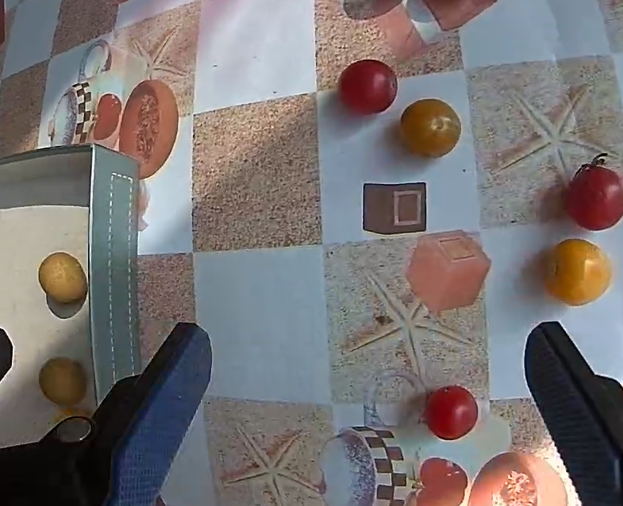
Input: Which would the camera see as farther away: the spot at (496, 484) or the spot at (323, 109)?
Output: The spot at (323, 109)
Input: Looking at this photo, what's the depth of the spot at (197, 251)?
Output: 223 mm
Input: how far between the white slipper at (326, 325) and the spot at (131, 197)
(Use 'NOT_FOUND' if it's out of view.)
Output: NOT_FOUND
